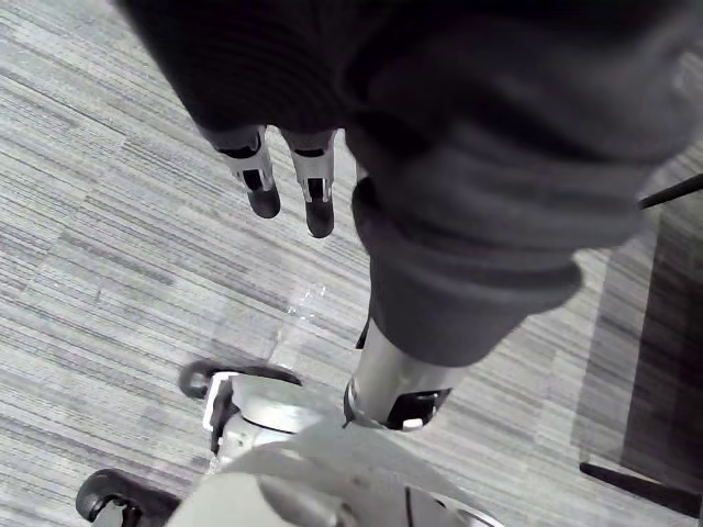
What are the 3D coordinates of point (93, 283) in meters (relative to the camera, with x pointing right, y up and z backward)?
(-0.429, -0.013, -0.532)

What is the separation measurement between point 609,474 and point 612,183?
2.961ft

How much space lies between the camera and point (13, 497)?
46.8cm

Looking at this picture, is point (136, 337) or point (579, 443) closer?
point (136, 337)

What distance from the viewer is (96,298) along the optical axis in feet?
1.739

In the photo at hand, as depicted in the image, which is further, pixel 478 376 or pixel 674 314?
pixel 674 314

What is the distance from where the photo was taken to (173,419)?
1.744ft

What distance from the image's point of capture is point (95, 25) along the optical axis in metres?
0.579

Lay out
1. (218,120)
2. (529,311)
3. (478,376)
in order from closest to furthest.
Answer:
1. (529,311)
2. (218,120)
3. (478,376)

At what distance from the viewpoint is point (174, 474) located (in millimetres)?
519

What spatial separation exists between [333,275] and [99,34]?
59.5cm

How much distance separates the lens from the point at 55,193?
53.6cm

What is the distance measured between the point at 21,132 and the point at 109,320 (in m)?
0.344

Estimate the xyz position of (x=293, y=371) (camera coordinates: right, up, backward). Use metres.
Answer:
(-0.118, -0.169, -0.582)

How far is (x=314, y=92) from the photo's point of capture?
0.075 m

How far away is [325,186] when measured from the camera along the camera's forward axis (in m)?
0.175

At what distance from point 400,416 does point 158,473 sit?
59.4cm

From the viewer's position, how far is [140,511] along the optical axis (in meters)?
0.479

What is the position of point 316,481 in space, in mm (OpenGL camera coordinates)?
(-14, -67, -109)

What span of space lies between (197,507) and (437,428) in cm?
61.7

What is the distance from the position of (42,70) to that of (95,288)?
1.265ft

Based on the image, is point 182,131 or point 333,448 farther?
point 182,131

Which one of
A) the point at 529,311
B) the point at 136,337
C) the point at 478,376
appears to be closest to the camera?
the point at 529,311
